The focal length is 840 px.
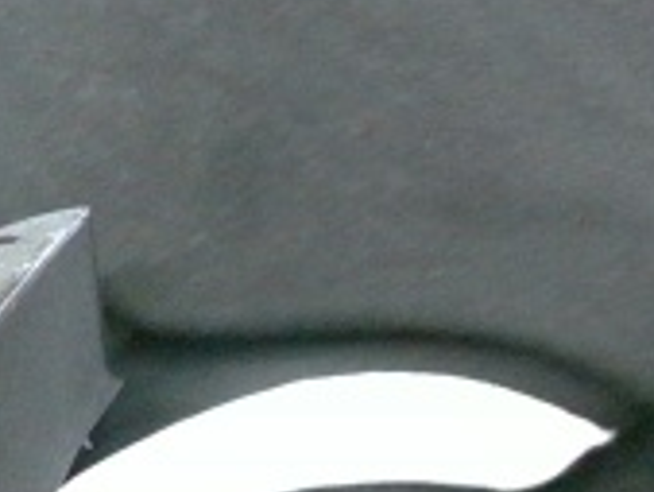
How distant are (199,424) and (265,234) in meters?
0.038

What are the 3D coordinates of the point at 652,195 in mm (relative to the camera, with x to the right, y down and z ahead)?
(57, -9, 143)

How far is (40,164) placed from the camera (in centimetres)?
15.3

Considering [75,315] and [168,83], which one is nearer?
[75,315]

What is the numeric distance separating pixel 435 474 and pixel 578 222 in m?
0.051

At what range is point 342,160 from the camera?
0.153m

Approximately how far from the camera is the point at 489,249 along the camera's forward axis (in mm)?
140

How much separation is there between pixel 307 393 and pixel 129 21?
88 mm

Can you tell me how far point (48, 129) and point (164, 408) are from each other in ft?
0.208

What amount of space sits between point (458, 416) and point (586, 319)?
26 millimetres

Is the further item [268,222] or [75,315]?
[268,222]

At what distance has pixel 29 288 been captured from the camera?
0.272 feet

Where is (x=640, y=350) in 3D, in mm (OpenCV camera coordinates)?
(48, 16, 126)

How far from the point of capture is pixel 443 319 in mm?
132

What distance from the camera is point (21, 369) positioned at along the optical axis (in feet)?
0.269

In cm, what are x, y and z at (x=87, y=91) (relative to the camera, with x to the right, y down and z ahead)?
(-4.6, -3.0, 16.3)

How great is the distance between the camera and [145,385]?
0.421 feet

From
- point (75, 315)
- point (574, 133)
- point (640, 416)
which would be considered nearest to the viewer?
point (75, 315)

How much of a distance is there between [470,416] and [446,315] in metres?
0.017

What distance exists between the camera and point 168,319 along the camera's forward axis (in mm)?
133

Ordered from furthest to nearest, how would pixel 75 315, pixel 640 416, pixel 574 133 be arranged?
pixel 574 133
pixel 640 416
pixel 75 315

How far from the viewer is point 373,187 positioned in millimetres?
149

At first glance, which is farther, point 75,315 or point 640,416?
point 640,416
